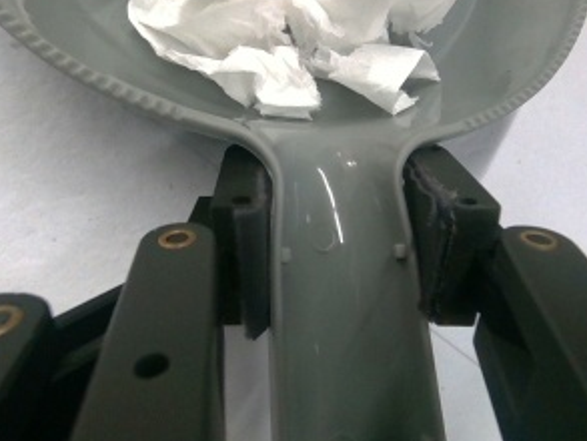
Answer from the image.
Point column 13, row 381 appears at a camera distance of 0.046 metres.
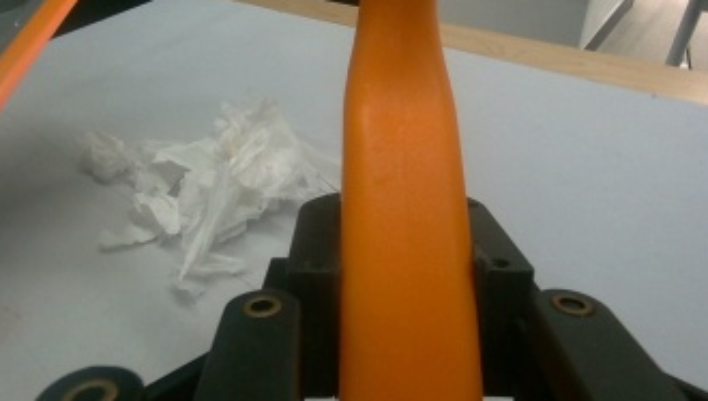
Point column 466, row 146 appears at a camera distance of 0.319 metres.
